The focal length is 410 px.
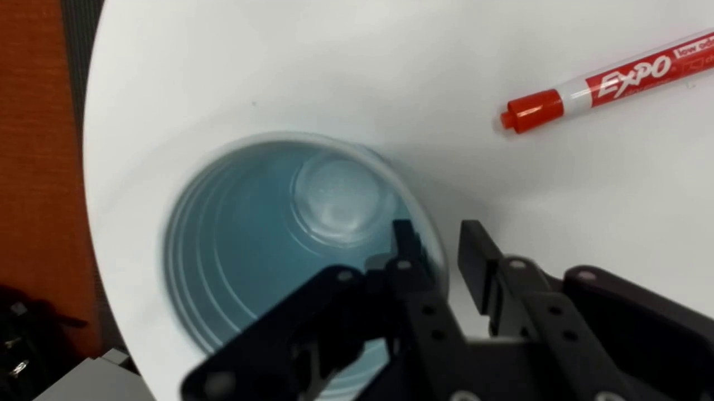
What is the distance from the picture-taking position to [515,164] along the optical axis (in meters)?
0.227

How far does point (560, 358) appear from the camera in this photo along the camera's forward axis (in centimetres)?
8.0

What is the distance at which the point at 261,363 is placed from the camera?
8.7 cm

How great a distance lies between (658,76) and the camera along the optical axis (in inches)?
7.55

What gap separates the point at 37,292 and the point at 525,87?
1336mm

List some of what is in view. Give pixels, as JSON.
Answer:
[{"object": "cup", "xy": [262, 234]}]

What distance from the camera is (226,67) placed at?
23.4 cm

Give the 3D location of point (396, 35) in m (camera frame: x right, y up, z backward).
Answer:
(0.020, 0.088, -0.218)

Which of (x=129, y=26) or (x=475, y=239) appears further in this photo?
(x=129, y=26)

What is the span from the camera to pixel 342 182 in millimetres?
235

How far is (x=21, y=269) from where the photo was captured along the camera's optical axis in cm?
109.0

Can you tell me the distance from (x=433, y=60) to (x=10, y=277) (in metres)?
1.344

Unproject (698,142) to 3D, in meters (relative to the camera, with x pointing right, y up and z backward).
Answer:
(0.174, 0.030, -0.212)

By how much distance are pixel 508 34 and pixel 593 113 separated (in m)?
0.061

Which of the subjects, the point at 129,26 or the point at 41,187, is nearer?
the point at 129,26

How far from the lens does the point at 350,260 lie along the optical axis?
9.58 inches

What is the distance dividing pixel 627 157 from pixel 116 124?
293 millimetres
